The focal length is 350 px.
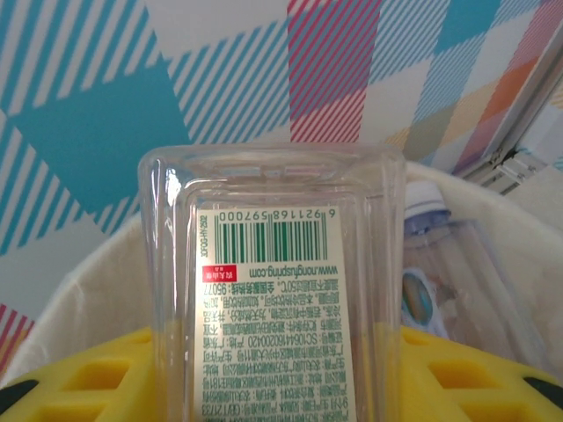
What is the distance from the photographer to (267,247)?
75 millimetres

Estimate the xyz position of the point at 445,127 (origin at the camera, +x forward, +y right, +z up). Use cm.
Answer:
(47.4, 23.4, 11.7)

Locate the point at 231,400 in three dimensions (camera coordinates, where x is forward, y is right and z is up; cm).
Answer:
(6.8, -0.9, -3.7)

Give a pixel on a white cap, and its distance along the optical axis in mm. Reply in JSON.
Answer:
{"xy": [424, 195], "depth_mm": 183}

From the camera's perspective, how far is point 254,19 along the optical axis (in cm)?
21.3

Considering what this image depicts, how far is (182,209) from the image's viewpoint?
77mm

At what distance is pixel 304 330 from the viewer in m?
0.071

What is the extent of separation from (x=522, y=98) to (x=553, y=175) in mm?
138

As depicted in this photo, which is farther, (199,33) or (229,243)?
(199,33)

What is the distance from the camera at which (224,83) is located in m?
0.233

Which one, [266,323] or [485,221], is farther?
[485,221]

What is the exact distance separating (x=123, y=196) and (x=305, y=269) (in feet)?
0.696

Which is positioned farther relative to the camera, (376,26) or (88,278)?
(376,26)

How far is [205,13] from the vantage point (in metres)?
0.195

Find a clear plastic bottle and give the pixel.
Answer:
(273, 229)

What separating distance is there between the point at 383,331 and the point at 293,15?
8.53 inches

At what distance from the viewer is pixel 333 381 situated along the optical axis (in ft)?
0.227

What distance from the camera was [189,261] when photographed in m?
0.075

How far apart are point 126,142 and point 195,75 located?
6.2cm
